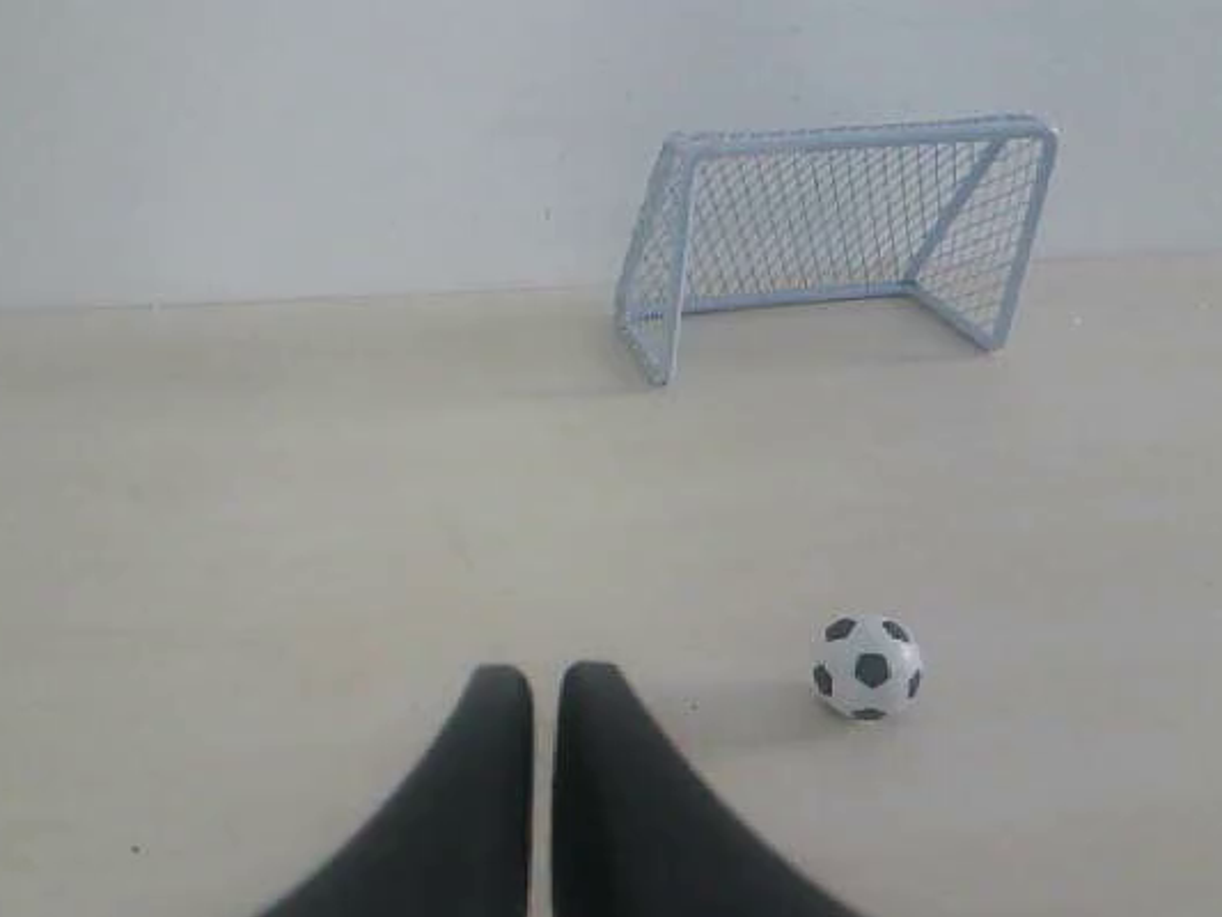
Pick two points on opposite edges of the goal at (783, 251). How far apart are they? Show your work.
True size ≈ 21.2 cm
Edge pixels: (625, 261), (1035, 237)
Size in pixels = √((1035 - 625)² + (261 - 237)²) = 411 px
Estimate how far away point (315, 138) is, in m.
0.614
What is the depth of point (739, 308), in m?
0.664
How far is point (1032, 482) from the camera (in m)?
0.508
